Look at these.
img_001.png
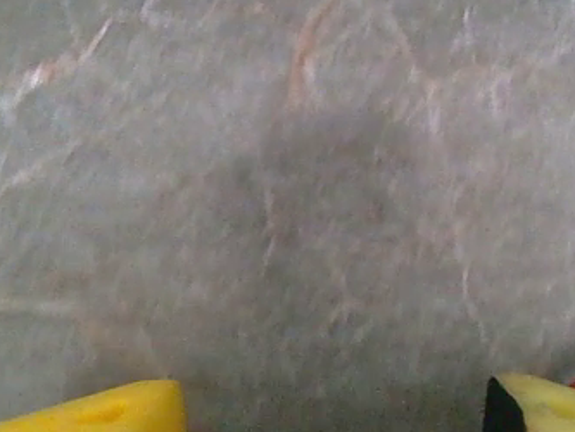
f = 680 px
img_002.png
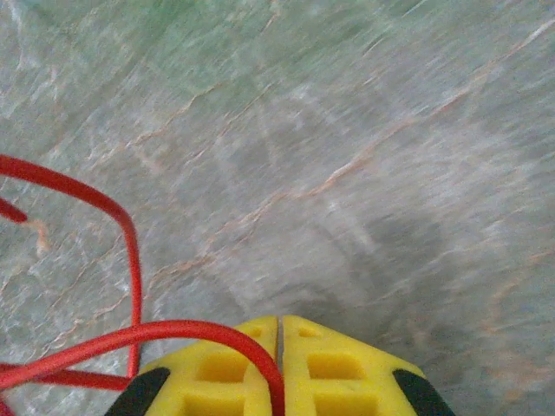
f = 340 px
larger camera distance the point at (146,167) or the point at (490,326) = point at (146,167)
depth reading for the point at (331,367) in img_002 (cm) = 7.2
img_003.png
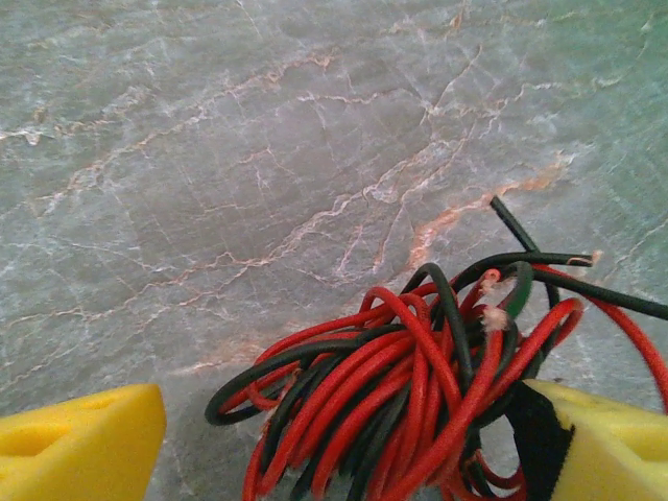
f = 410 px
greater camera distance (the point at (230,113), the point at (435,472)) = point at (230,113)
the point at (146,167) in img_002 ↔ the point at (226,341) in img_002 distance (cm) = 9.1
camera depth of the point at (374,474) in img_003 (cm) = 9.0
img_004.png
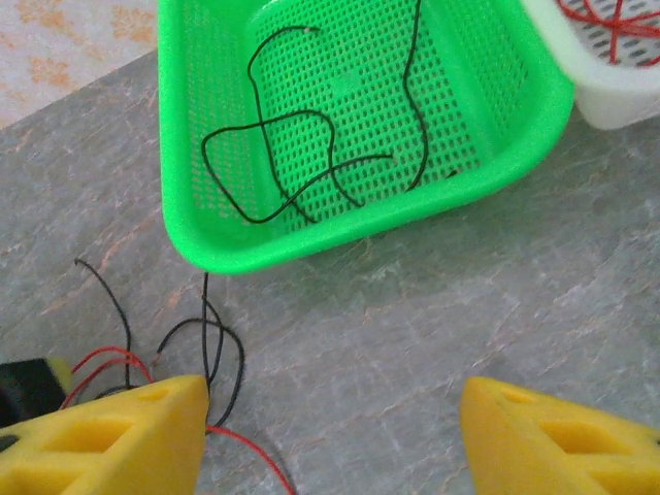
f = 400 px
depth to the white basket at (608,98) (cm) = 19.4
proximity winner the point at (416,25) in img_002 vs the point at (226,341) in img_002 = point at (226,341) in img_002
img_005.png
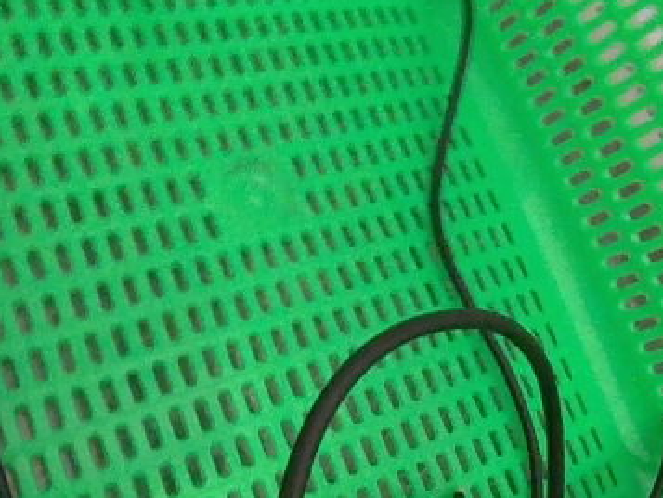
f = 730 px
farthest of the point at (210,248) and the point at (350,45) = point at (350,45)
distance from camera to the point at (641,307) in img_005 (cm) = 23.1
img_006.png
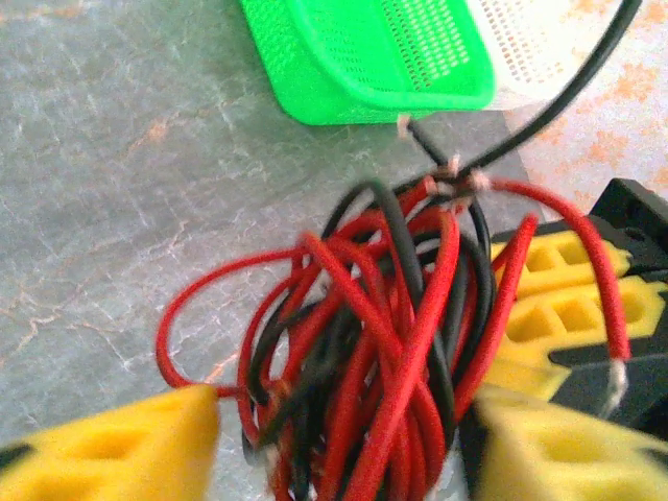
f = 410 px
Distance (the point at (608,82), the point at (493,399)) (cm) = 70.2
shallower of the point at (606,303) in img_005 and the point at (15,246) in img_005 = point at (15,246) in img_005
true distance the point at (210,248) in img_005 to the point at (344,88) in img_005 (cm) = 7.4
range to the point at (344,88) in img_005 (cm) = 23.3
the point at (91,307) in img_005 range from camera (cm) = 17.0
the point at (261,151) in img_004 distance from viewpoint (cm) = 38.2
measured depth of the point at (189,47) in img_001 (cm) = 9.9
